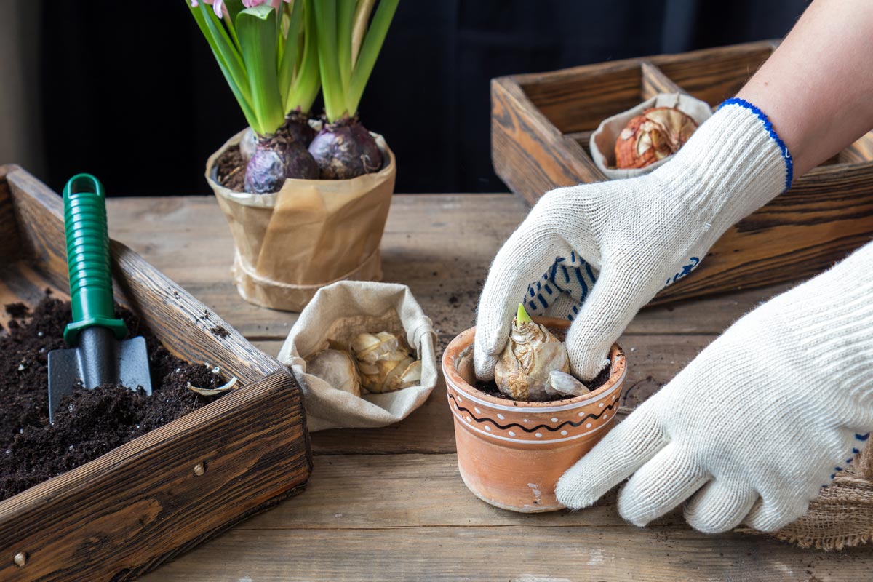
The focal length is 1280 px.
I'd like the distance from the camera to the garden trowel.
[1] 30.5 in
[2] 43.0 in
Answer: [1] 30.5 in
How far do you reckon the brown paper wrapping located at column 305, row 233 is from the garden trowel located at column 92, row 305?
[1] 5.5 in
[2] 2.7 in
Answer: [1] 5.5 in
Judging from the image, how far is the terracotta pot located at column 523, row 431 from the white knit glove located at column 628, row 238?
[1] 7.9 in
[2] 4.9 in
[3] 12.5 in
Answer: [2] 4.9 in
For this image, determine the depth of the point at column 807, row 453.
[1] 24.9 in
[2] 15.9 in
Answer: [1] 24.9 in
